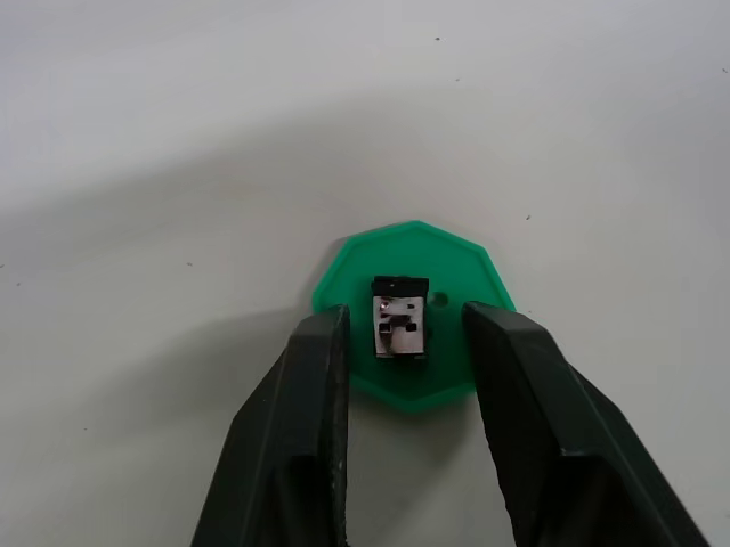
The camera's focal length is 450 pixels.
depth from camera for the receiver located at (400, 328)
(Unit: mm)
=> 102 mm
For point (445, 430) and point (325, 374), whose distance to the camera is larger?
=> point (445, 430)
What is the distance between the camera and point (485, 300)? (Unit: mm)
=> 110 mm
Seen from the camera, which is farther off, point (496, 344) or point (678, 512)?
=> point (496, 344)
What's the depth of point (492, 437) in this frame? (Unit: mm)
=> 83 mm
